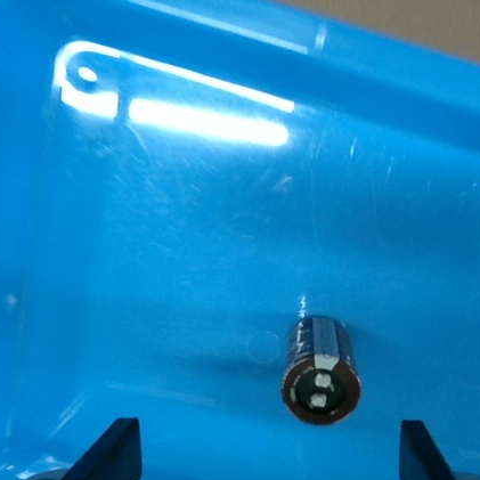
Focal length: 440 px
Does the capacitor lie within pixel columns width / 2 to width? yes
Which half of the photo would a careless crop have to discard to lose the capacitor, right or left? right
